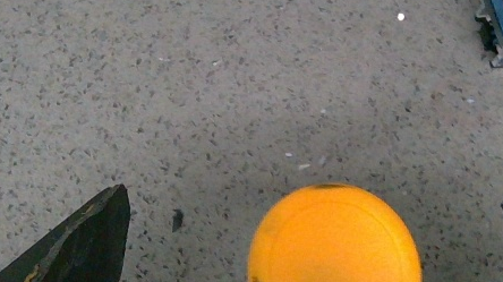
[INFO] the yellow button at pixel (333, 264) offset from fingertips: 0.5cm to the right; 0.8cm down; 1.2cm back
